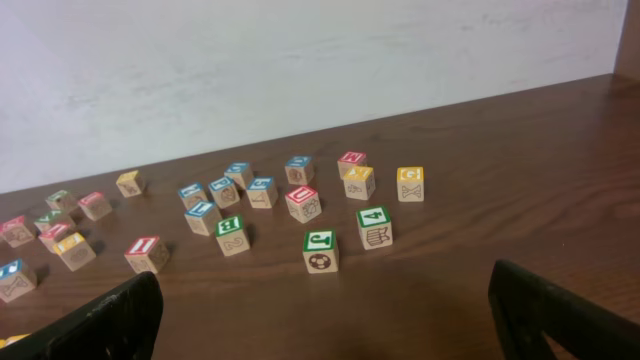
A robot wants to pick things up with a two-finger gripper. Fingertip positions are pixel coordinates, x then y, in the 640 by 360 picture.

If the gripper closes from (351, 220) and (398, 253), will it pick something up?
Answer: Yes

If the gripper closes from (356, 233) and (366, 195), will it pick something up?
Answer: No

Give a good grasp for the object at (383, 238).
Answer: [[350, 238], [399, 229]]

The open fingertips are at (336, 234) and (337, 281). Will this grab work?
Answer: Yes

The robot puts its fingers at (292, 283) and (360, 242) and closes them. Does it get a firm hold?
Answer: No

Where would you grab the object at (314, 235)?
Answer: [[298, 260], [350, 254]]

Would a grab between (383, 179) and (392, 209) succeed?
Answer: No

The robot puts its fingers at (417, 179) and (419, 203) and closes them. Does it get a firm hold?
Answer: Yes

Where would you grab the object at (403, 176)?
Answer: [[389, 190], [432, 190]]

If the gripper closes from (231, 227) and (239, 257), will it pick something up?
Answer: Yes

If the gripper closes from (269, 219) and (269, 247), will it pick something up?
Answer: No

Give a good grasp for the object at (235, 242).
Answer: [[213, 249], [257, 234]]

